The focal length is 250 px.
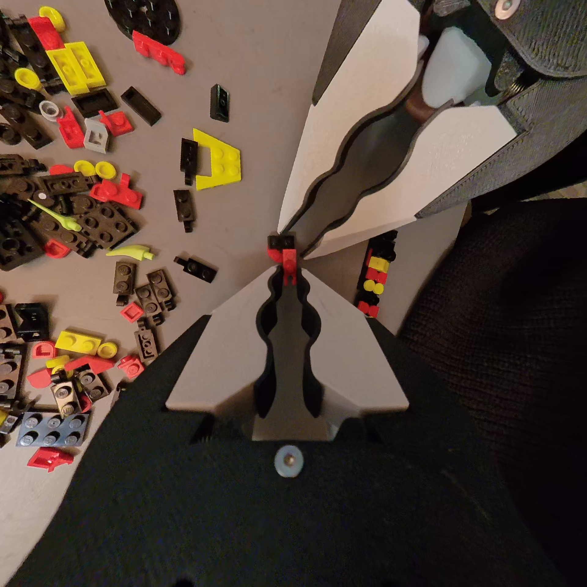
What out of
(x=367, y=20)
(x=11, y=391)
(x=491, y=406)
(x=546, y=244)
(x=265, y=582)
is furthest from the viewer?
(x=546, y=244)

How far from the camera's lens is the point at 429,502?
0.147ft

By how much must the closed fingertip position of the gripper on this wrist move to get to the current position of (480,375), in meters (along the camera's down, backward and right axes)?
(0.069, -0.011, 0.124)

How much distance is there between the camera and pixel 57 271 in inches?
4.55

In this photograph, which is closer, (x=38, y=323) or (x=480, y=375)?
(x=38, y=323)

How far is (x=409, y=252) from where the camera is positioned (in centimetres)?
19.4

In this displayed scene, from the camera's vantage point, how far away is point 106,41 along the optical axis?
0.384ft

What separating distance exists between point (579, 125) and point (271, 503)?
0.139 meters

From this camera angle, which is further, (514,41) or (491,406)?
(491,406)

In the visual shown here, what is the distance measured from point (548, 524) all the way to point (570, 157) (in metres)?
0.304

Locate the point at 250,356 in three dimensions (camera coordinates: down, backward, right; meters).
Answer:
(0.020, -0.079, -0.014)

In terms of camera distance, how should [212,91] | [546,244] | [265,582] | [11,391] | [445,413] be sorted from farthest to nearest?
[546,244], [212,91], [11,391], [445,413], [265,582]

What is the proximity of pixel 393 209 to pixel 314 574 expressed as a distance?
11.7cm

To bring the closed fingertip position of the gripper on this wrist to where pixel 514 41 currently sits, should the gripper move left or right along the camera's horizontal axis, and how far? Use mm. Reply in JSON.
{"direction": "right", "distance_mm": 68}

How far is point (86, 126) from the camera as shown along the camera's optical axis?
0.367 ft

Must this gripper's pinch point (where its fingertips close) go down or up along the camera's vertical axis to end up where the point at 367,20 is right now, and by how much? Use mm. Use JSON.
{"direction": "up", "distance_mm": 82}

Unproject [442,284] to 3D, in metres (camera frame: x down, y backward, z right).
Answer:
(-0.007, -0.189, 0.114)

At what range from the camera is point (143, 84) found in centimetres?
12.4

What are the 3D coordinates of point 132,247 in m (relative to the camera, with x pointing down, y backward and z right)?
(-0.023, -0.123, -0.081)

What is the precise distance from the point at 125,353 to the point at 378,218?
0.472ft

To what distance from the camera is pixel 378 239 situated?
173 millimetres

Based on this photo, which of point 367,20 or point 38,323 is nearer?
point 367,20

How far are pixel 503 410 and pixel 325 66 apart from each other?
0.689ft

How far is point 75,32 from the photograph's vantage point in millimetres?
113

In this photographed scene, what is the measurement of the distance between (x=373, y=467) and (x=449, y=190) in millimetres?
104

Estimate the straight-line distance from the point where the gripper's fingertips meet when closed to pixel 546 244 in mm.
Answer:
197

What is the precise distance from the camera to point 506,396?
155 mm
